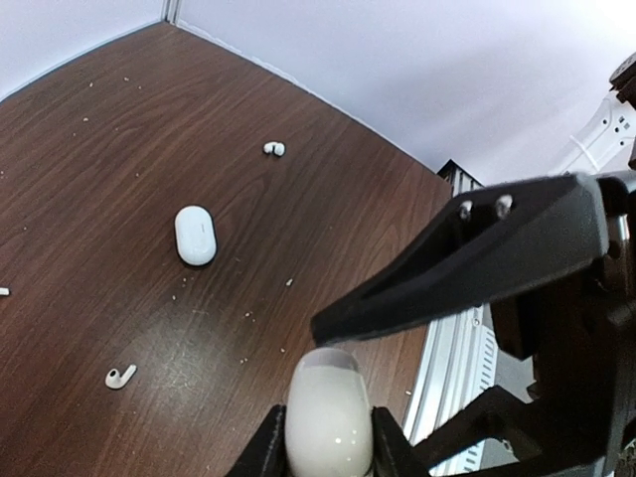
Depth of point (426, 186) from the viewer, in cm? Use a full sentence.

Point (426, 186) has a depth from the camera of 56.6 cm.

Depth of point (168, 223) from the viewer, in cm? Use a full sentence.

Point (168, 223) has a depth from the camera of 33.7 cm.

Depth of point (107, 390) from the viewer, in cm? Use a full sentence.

Point (107, 390) has a depth from the camera of 23.1 cm.

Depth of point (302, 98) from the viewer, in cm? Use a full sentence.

Point (302, 98) has a depth from the camera of 55.5 cm.

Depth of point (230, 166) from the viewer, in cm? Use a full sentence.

Point (230, 166) has a depth from the camera of 41.1 cm.

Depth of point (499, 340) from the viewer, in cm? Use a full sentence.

Point (499, 340) has a depth from the camera of 12.9 cm.

